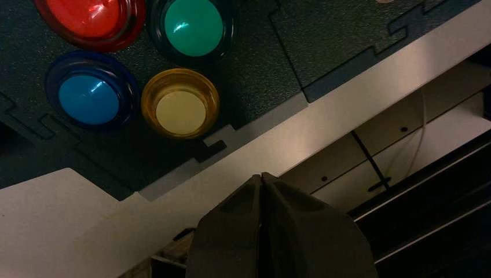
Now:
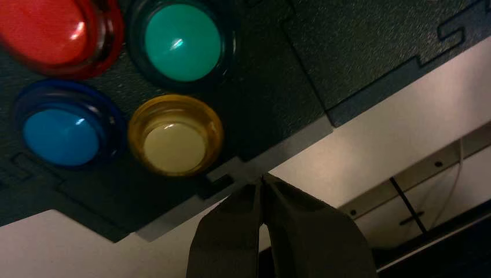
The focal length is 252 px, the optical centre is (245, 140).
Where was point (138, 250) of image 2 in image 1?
[101, 206]
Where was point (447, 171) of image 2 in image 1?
[412, 135]
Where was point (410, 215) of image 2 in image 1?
[378, 180]
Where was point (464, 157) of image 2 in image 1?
[427, 122]
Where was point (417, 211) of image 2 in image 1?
[385, 175]
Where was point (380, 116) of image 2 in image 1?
hidden
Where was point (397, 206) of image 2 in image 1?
[366, 174]
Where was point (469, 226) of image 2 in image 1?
[427, 179]
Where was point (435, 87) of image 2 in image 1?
hidden
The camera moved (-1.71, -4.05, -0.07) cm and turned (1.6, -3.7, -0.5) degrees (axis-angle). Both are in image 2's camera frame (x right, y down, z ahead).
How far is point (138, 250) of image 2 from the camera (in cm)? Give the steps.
In image 1: (101, 206)
Lens distortion: small
Corrected for the turn = (101, 206) rotated by (-1.6, 3.7, 0.5) degrees = (120, 210)
Disparity in y = 210 - 250 = -40 px
Pixels from centre = 210 - 140 = 70 px
Depth = (focal length * move down - pixels from centre * move ahead) / disparity = (252 * (-4.05) - 70 * (-0.07)) / (-40) = (-1020.6 - (-4.9)) / (-40) = -1015.7 / (-40) = 25.4 cm
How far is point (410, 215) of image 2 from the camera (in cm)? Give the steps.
In image 1: (378, 180)
Lens distortion: small
Corrected for the turn = (378, 180) rotated by (-1.6, 3.7, 0.5) degrees = (400, 190)
Disparity in y = 190 - 215 = -25 px
Pixels from centre = 190 - 140 = 50 px
Depth = (focal length * move down - pixels from centre * move ahead) / disparity = (252 * (-4.05) - 50 * (-0.07)) / (-25) = (-1020.6 - (-3.5)) / (-25) = -1017.1 / (-25) = 40.7 cm
